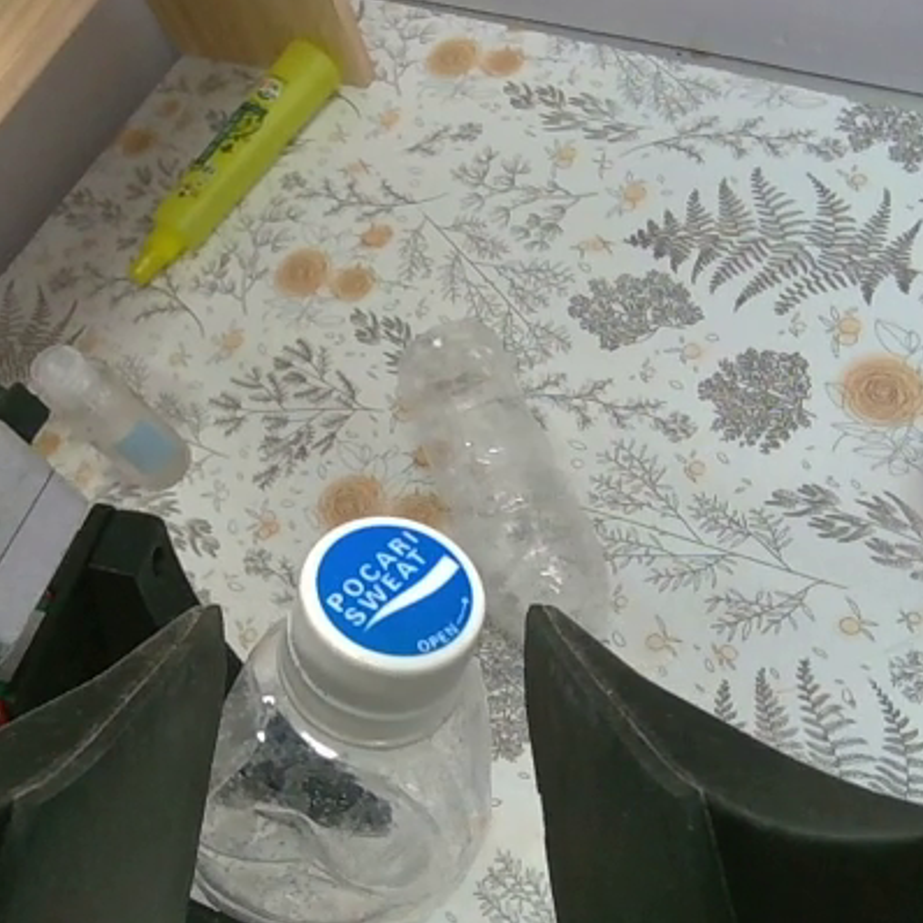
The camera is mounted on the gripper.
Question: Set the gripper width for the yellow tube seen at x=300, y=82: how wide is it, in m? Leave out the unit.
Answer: 0.040

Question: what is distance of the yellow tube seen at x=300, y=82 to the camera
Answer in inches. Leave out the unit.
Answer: 25.5

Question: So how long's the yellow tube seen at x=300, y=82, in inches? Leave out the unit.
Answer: 8.3

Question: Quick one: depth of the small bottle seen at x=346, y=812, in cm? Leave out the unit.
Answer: 17.4

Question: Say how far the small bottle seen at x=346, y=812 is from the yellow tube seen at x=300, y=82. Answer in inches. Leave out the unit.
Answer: 23.6

